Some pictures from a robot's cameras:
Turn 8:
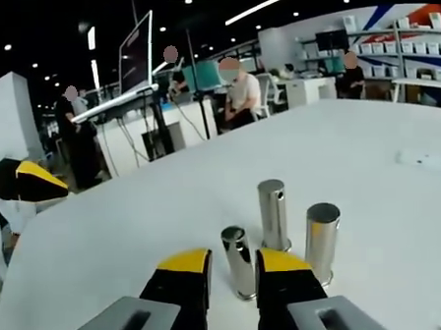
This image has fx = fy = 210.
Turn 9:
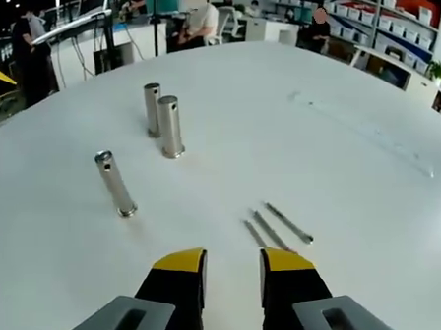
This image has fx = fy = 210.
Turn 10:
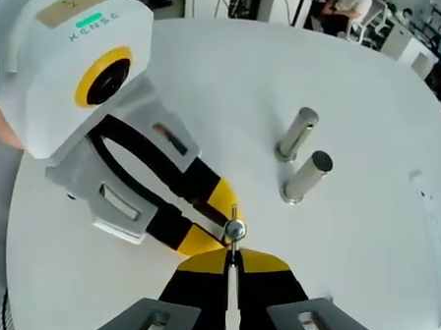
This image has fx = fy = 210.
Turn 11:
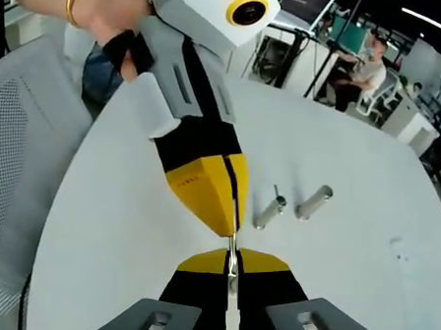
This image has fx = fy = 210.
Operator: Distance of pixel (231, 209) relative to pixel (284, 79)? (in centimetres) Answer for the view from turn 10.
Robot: Close to 24.7 centimeters.
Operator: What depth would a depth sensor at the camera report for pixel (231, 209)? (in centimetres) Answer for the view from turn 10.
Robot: Pixel (231, 209) sits about 13.3 centimeters away.
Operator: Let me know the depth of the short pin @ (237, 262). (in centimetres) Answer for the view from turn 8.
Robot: I'd estimate 11.2 centimeters.
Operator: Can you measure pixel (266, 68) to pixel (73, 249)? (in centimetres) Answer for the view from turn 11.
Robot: ~256.6 centimeters
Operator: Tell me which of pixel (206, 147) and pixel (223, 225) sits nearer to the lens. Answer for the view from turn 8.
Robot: It's pixel (223, 225).
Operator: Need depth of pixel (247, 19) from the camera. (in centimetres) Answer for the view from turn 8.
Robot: Approximately 472.1 centimeters.
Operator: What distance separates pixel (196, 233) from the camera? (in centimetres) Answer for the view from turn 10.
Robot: 12.0 centimeters, roughly.
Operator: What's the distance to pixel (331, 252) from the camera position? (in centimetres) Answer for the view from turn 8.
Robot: Looks like 10.5 centimeters.
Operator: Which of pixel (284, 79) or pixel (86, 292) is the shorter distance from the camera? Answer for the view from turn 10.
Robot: Pixel (86, 292), it seems.
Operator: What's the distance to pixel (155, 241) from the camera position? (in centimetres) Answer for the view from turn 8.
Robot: Maybe 20.5 centimeters.
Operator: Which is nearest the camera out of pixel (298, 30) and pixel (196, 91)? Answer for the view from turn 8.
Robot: Pixel (196, 91) is closer to the camera.
